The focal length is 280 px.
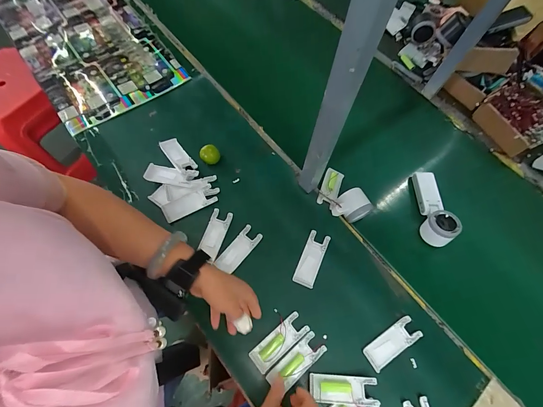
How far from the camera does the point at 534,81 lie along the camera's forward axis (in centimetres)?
71.1

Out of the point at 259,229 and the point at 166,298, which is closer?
the point at 166,298

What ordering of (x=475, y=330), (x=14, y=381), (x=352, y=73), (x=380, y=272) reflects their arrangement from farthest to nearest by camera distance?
(x=475, y=330)
(x=380, y=272)
(x=352, y=73)
(x=14, y=381)

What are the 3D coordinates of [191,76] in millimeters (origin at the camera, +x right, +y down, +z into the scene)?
(-207, -328, 728)

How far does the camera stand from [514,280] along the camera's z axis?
0.60 metres

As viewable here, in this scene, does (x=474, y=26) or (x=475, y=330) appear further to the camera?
(x=475, y=330)

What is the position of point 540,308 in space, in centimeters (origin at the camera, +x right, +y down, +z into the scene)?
(55.8, 21.8, 58.4)

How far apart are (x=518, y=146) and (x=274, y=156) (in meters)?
0.55

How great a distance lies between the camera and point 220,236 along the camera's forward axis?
55.1 centimetres

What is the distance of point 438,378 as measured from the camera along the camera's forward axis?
47.5cm

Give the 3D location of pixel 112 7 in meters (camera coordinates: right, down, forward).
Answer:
(-0.483, -0.596, 0.856)

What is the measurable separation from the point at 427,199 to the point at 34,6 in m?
1.30

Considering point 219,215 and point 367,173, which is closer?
point 219,215

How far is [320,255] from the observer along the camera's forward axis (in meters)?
0.54

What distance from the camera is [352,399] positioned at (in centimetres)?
44.3

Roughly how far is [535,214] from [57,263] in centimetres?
79.8

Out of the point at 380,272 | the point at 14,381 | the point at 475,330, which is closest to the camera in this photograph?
the point at 14,381

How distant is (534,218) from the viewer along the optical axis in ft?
1.90

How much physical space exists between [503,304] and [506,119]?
1.354 ft

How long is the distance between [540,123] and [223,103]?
2.409 feet

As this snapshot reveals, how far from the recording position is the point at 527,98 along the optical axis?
2.193 ft

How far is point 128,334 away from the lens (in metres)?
0.26

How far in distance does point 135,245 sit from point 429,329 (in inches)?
19.85
